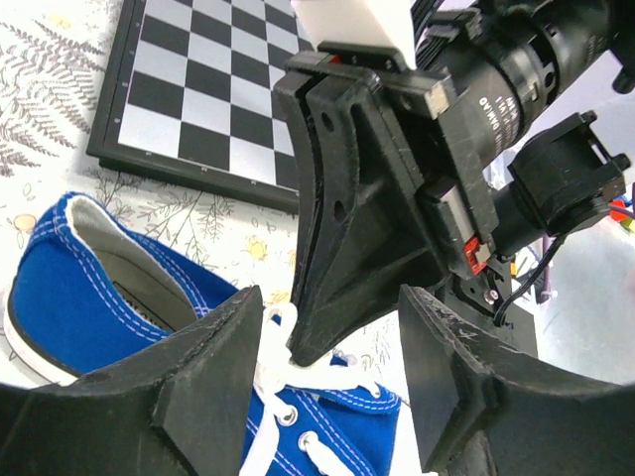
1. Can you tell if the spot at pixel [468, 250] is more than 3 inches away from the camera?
yep
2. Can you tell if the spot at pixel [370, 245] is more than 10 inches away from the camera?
nope
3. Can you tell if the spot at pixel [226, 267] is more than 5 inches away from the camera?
yep
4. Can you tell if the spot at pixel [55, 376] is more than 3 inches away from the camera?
yep
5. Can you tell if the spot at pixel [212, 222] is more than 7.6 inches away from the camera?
yep
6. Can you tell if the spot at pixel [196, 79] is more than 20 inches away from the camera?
nope
